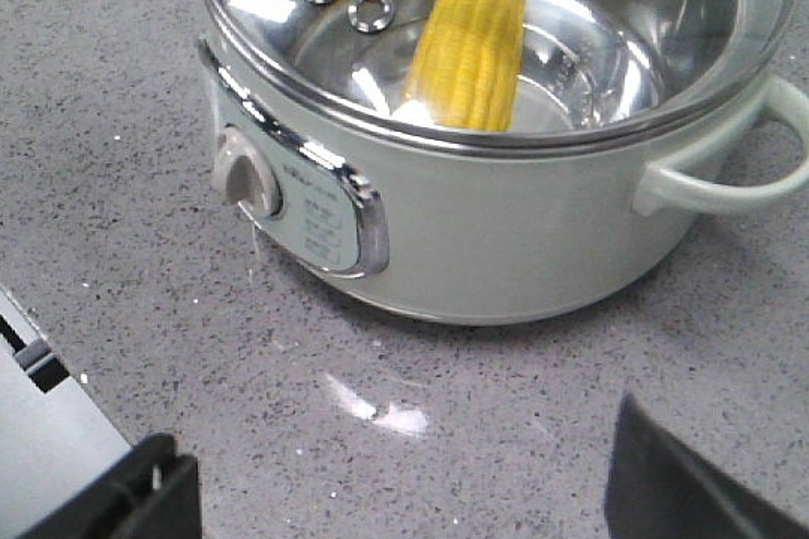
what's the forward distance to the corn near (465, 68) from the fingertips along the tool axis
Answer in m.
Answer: 0.233
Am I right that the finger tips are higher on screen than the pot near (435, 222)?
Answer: no
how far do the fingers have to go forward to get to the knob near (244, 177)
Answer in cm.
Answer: 19.3
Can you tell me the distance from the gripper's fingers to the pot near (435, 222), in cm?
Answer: 15.9
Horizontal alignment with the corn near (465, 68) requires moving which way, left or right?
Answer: right
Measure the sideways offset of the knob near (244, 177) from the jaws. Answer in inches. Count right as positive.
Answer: -2.4
